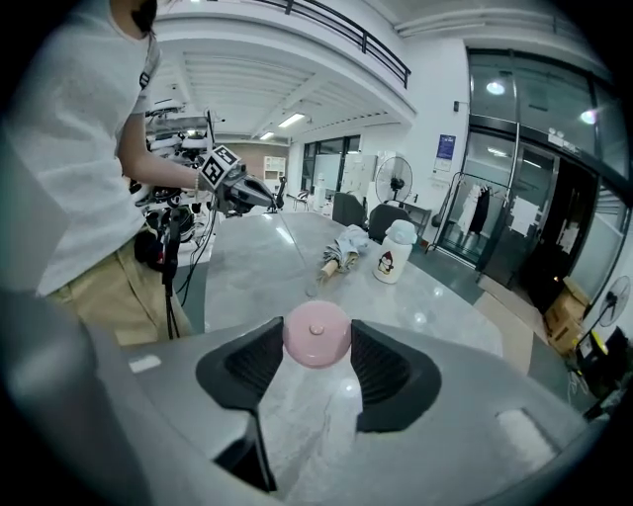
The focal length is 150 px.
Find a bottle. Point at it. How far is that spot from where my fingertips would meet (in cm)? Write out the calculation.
Where the fingertips would meet: pixel (307, 317), depth ≈ 10.7 cm
Bottle: pixel (394, 252), depth ≈ 37.4 cm
Forward = object depth − fingertip depth = 37.4 − 10.7 = 26.7 cm
Right of the fingertips ≈ 21.5 cm
Down from the fingertips ≈ -4.0 cm
Straight-line distance = √(forward² + right² + down²) = √(26.7² + 21.5² + (-4.0)²) = 34.5 cm
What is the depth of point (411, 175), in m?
2.441
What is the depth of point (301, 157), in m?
5.065
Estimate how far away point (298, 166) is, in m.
5.220
